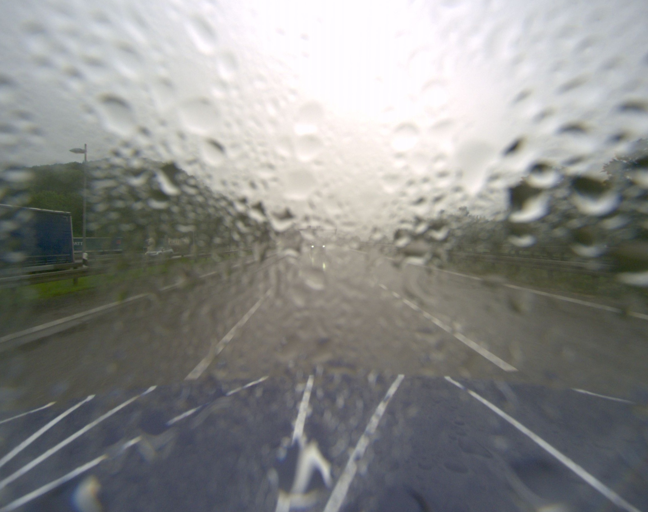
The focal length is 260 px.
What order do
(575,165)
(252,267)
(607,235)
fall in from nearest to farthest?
1. (252,267)
2. (607,235)
3. (575,165)

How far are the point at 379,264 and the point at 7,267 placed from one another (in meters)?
19.5

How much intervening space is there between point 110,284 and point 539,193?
4544 centimetres

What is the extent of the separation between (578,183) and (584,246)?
897 centimetres

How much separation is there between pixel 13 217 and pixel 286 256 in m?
18.3

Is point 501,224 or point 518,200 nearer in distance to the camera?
point 518,200

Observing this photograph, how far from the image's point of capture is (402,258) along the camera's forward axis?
2121 centimetres

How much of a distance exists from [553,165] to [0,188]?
5134 inches

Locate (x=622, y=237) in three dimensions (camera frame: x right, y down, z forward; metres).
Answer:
(29.06, -1.86, 27.23)

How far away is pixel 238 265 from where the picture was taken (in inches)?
726

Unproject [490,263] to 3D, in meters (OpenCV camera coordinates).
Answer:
(6.60, 0.28, 10.92)

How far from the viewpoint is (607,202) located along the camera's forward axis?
99.5 ft

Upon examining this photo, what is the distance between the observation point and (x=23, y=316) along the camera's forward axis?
6.17m

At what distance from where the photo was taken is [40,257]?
1377 cm

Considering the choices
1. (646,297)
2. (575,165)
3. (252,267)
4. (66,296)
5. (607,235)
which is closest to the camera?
(646,297)

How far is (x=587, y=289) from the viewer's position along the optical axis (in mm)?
7752

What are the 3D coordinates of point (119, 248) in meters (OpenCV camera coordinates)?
(-43.97, -1.71, 54.59)

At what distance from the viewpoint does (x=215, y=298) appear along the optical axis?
8.04 m

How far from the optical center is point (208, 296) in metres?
8.23

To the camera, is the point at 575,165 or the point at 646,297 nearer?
the point at 646,297

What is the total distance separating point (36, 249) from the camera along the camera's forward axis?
1358cm

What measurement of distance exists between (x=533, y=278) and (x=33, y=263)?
2323 cm

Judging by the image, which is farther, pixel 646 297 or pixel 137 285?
pixel 137 285
